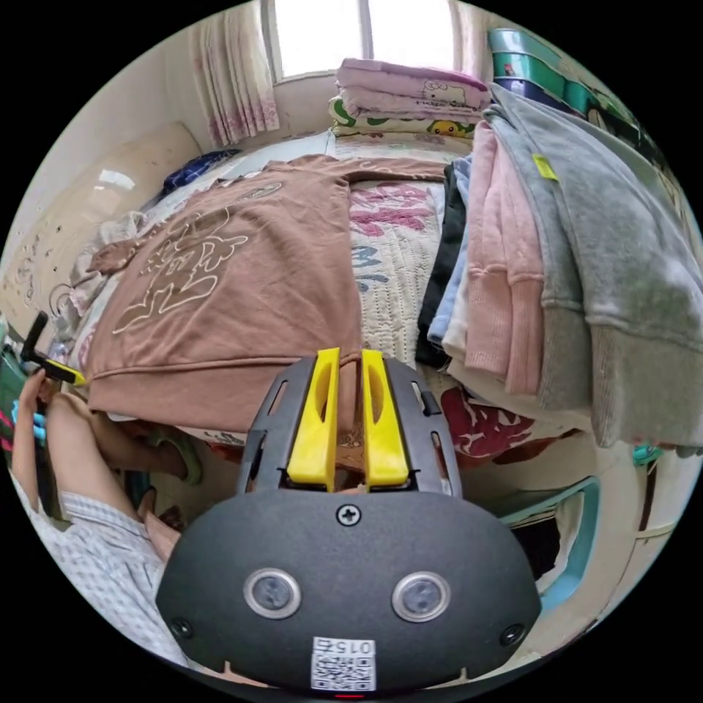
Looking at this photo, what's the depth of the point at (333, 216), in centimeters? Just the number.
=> 40.4
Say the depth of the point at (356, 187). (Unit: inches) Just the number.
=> 19.9
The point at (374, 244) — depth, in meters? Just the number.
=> 0.390
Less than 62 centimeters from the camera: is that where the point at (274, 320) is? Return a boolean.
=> true
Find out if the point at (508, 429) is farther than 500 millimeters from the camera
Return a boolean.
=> false
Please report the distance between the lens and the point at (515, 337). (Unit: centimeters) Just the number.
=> 15.7
